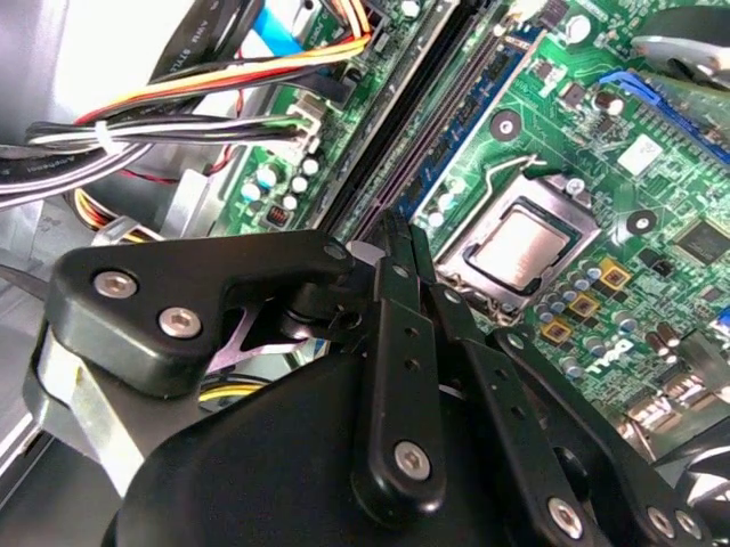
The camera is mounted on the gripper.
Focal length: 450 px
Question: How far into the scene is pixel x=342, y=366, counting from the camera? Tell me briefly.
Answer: The camera is separated from pixel x=342, y=366 by 3.4 inches.

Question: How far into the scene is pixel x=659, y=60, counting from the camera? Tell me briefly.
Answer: The camera is separated from pixel x=659, y=60 by 5.2 inches.

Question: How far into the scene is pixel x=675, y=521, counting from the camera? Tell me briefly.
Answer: The camera is separated from pixel x=675, y=521 by 3.2 inches.

